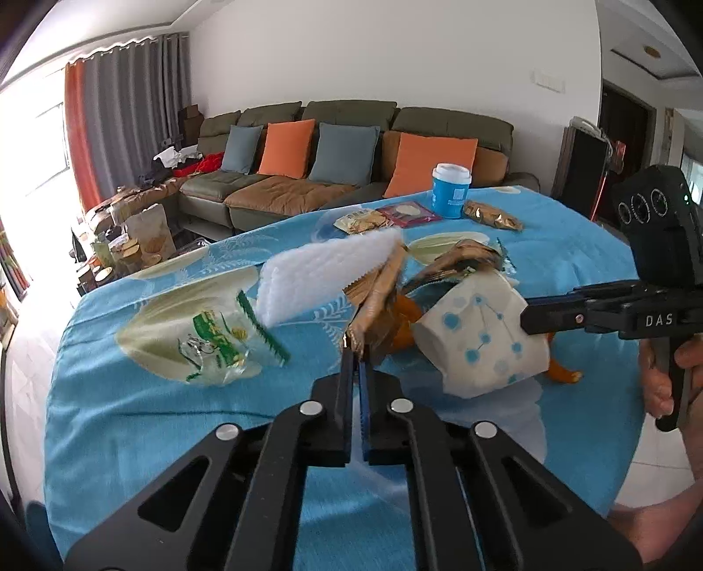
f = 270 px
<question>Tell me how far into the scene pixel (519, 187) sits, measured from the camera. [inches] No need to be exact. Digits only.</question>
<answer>22</answer>
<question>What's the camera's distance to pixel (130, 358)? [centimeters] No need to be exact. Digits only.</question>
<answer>16</answer>
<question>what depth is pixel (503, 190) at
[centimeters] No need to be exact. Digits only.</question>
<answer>51</answer>
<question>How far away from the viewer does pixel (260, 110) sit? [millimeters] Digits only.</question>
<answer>1814</answer>
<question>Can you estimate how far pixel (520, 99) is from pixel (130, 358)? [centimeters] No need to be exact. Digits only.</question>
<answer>186</answer>
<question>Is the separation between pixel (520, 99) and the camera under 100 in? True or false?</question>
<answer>True.</answer>
